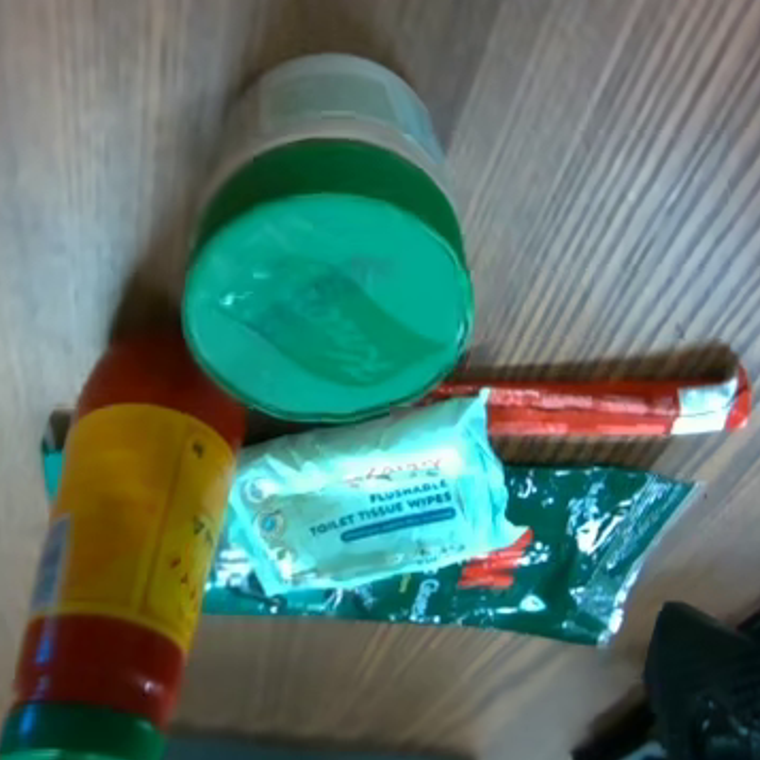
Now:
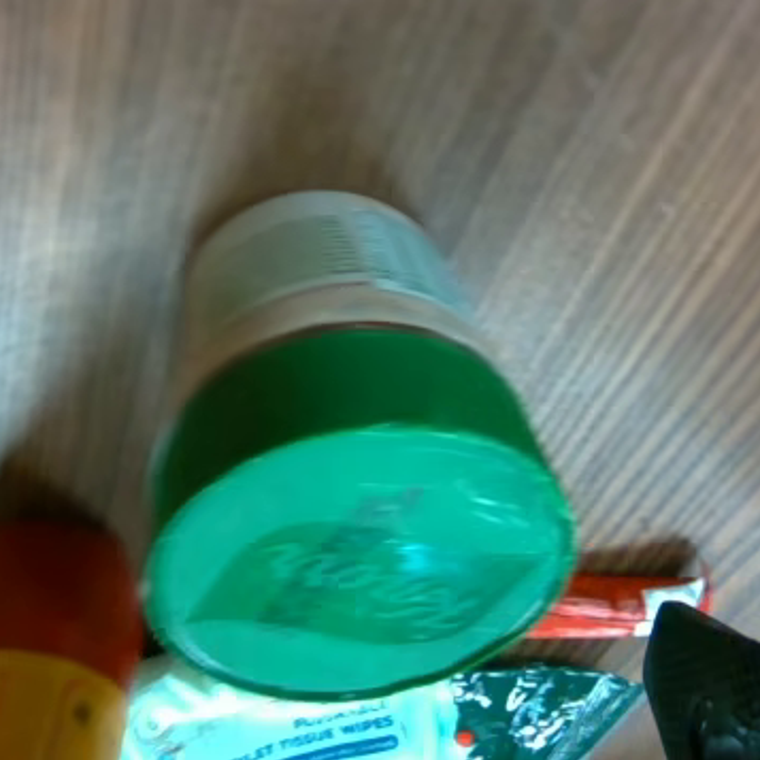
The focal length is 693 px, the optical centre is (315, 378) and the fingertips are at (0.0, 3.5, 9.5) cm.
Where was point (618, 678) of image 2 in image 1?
[665, 478]
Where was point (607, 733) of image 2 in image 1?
[658, 534]
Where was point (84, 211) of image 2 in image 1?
[179, 64]
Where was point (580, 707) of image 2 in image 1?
[630, 507]
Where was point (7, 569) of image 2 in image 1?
[140, 356]
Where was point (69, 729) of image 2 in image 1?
[189, 457]
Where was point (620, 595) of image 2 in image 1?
[656, 393]
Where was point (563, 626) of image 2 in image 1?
[604, 423]
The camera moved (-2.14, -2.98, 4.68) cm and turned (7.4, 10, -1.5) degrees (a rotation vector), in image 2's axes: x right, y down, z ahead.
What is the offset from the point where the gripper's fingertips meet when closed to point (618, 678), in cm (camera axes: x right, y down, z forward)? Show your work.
Same point in image 1: (665, 478)
Lens distortion: small
Corrected for the turn = (665, 478) rotated by (-7.4, -10, 1.5) degrees = (528, 569)
Shift in y = 569 - 678 = -109 px
Pixels from centre = 569 - 378 = 191 px
Depth = (focal length * move down - pixels from centre * move ahead) / shift = (693 * (-2.98) - 191 * 4.68) / (-109) = (-2065.14 - 893.88) / (-109) = -2959.02 / (-109) = 27.1 cm
Right of the camera ~ 12.0 cm
Down from the camera ~ 11.9 cm
From the fingertips = (right, down, depth) - fingertips = (12.0, 11.9, 27.1) - (0.0, 3.5, 9.5) = (12.0, 8.4, 17.6) cm
Would the fingertips close on that exact spot? no
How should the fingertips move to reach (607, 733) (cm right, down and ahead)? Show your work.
Same point in image 1: (658, 534)
Lens distortion: small
Corrected for the turn = (658, 534) rotated by (-7.4, -10, 1.5) degrees = (523, 625)
Shift in y = 625 - 733 = -108 px
Pixels from centre = 625 - 378 = 247 px
Depth = (focal length * move down - pixels from centre * move ahead) / shift = (693 * (-2.98) - 247 * 4.68) / (-108) = (-2065.14 - 1155.96) / (-108) = -3221.1 / (-108) = 29.8 cm
Right of the camera ~ 12.8 cm
Down from the camera ~ 15.4 cm
From the fingertips = (right, down, depth) - fingertips = (12.8, 15.4, 29.8) - (0.0, 3.5, 9.5) = (12.8, 11.9, 20.3) cm
Would the fingertips close on that exact spot? no
